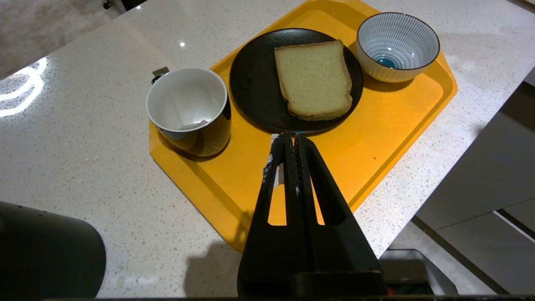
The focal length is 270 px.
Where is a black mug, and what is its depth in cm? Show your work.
Location: (188, 107)
Endpoints: (185, 67), (191, 155)
Span in pixels = sqrt((191 - 185)^2 + (155 - 67)^2) = 88 px
Real span: about 10.6 cm
Depth = focal length * real span / span in pixels = 270 * 10.6 / 88 = 32.5 cm
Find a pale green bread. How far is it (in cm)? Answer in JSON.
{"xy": [314, 80], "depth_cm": 40.3}
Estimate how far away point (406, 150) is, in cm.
36.0
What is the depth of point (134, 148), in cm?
38.5
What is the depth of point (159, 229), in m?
0.334
